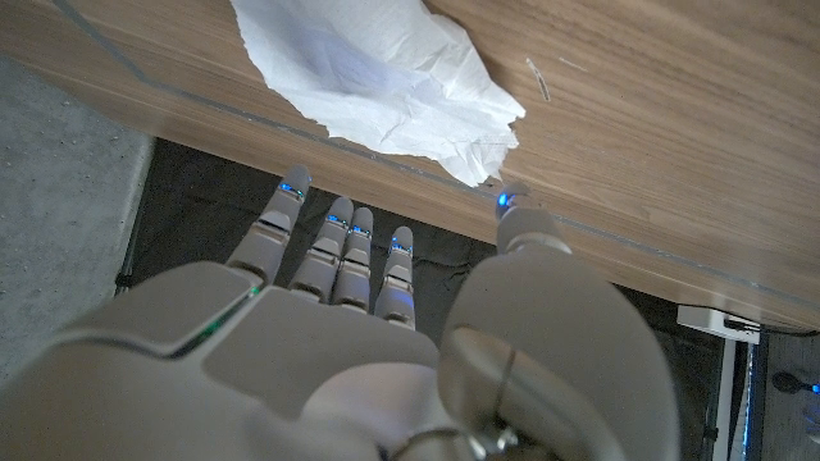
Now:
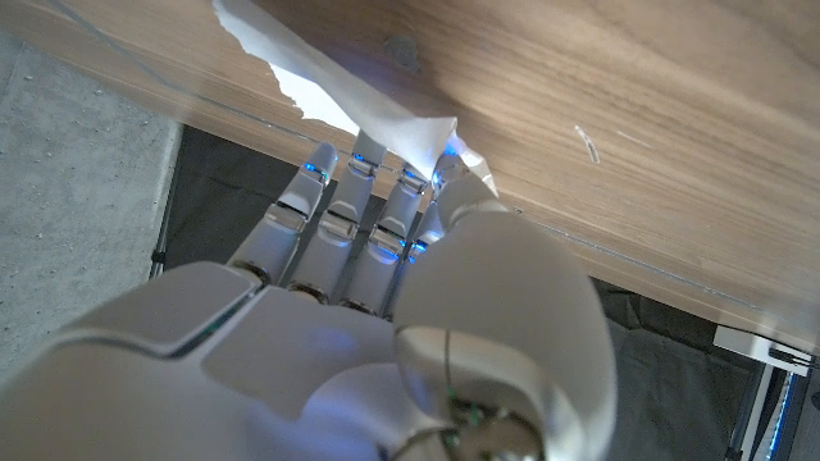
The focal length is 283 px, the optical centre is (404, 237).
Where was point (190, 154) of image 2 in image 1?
[161, 170]
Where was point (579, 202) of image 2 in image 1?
[540, 158]
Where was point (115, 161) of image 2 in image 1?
[81, 176]
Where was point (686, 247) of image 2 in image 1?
[634, 196]
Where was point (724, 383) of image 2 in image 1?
[692, 362]
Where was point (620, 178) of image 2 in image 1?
[569, 117]
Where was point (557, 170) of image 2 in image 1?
[518, 119]
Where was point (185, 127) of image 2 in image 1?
[157, 141]
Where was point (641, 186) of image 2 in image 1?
[586, 122]
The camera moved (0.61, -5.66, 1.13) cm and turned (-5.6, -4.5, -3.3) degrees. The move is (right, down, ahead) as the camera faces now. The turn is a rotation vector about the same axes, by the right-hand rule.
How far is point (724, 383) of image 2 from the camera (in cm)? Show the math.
Same point in image 1: (692, 362)
Lens distortion: small, but non-square pixels can throw off triangulation
Estimated depth ≈ 71.7 cm
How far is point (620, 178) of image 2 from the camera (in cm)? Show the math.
Same point in image 1: (569, 117)
Lens distortion: small, but non-square pixels can throw off triangulation
Estimated depth ≈ 17.0 cm
